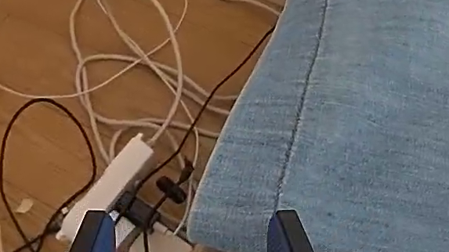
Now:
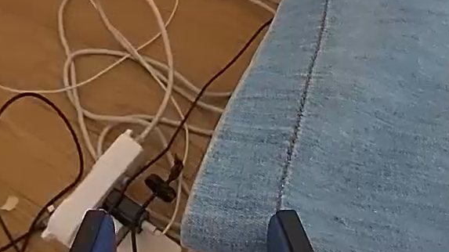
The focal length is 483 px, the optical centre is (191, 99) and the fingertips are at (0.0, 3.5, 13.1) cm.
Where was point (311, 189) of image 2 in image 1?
[307, 187]
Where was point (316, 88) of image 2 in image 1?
[312, 94]
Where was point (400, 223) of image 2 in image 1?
[389, 218]
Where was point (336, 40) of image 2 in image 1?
[332, 47]
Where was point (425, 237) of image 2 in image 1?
[413, 231]
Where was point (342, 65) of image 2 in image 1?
[337, 71]
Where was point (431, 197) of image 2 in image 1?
[420, 194]
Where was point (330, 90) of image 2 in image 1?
[325, 95]
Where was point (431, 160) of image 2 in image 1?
[421, 159]
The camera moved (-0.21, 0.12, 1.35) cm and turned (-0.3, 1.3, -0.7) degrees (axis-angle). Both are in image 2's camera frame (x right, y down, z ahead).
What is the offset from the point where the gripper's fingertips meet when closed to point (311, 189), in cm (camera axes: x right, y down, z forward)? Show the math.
Match in image 1: (307, 187)
Lens distortion: small
Corrected for the turn = (307, 187) rotated by (0.3, -1.3, 0.7) degrees = (294, 185)
Parallax in x = 294 - 311 = -17 px
Pixels from centre = 294 - 191 = 103 px
Depth = (focal length · move right - pixels from centre · move ahead) / parallax = (483 · (-0.21) - 103 · 1.35) / (-17) = (-101.43 - 139.05) / (-17) = -240.48 / (-17) = 14.1 cm
Right of the camera = (x - centre x) · depth / focal length = (311 - 191) · 14.1 / 483 = 3.5 cm
Down from the camera = (y - centre y) · depth / focal length = (189 - 99) · 14.1 / 483 = 2.6 cm
Offset = (right, down, depth) - fingertips = (3.5, 2.6, 14.1) - (0.0, 3.5, 13.1) = (3.5, -0.9, 1.0) cm
Between the fingers? maybe
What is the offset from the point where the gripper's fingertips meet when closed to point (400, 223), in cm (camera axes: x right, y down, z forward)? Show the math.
Match in image 1: (389, 218)
Lens distortion: too large to triangulate
Estimated depth ≈ 13.3 cm
Right of the camera ≈ 6.3 cm
Down from the camera ≈ 3.7 cm
Offset = (right, down, depth) - fingertips = (6.3, 3.7, 13.3) - (0.0, 3.5, 13.1) = (6.3, 0.2, 0.2) cm
Between the fingers? no
